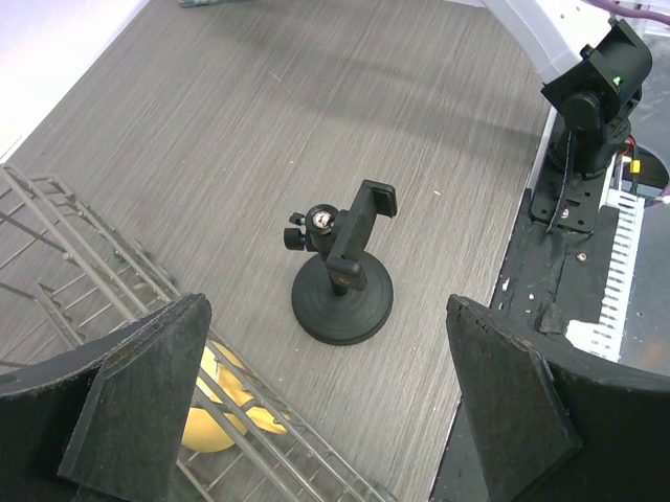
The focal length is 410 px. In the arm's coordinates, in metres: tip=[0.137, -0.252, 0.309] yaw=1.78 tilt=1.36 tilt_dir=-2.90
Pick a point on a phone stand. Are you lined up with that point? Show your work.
Phone stand: pixel (341, 300)
Spot straight below the gripper: (364, 405)
Gap right in the picture: about -0.019 m
Gap up in the picture: about 0.104 m
Picture right, in the arm's axes = (cos(yaw), sin(yaw)) = (cos(1.78), sin(1.78)) = (-0.208, 0.978)
Picture up, in the arm's axes = (-sin(yaw), cos(yaw)) = (-0.978, -0.208)
Move = gap right * picture right + gap up * picture up = -0.019 * (-0.208, 0.978) + 0.104 * (-0.978, -0.208) = (-0.098, -0.040) m
Goal = tip + move = (0.137, -0.252) + (-0.098, -0.040) = (0.039, -0.292) m
Distance to move = sqrt((-0.098)^2 + (-0.040)^2) = 0.106 m
Lined up (within 0.02 m)? 0.106 >= 0.02, so no
